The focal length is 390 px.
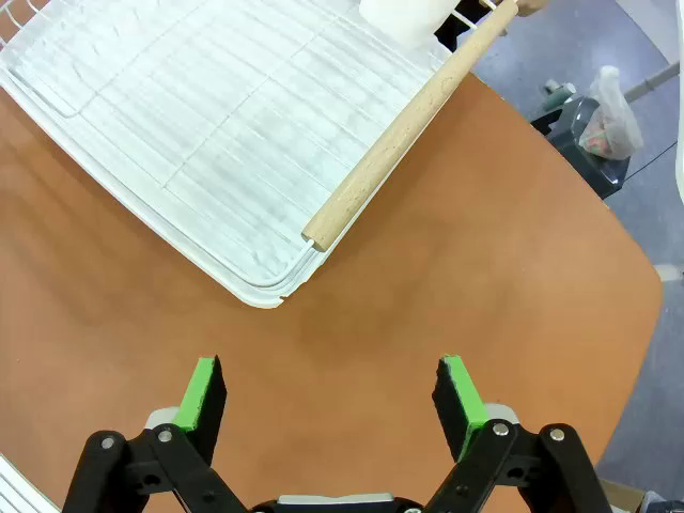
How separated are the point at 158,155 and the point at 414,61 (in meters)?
0.24

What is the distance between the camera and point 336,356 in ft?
0.94

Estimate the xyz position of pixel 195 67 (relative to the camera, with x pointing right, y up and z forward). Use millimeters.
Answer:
(-130, 172, 294)

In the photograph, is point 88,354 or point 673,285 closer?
point 88,354

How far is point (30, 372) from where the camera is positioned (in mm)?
240

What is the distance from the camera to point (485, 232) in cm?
32.2

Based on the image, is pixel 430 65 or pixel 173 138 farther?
pixel 430 65

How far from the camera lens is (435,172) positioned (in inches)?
12.56

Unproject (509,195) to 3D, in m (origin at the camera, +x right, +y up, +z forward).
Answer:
(0.154, 0.063, 0.332)

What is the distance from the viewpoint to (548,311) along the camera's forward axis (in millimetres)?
325

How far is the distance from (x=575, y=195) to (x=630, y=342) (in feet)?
0.59

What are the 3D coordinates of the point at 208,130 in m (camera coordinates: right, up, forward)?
(-0.109, 0.107, 0.290)

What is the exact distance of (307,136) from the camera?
30.2 cm

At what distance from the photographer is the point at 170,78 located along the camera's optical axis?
28.9cm

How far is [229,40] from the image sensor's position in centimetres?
30.3

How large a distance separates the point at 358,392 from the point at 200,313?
0.441ft

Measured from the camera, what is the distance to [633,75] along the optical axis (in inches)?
56.01

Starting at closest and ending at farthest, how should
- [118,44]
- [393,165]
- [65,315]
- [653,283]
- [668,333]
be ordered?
[393,165] < [65,315] < [118,44] < [653,283] < [668,333]

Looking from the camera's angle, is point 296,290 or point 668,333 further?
point 668,333

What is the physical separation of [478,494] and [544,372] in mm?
298

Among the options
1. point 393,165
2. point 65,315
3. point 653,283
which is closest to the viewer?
point 393,165

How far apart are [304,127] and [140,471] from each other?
0.910 ft

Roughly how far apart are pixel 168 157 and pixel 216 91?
0.07 meters
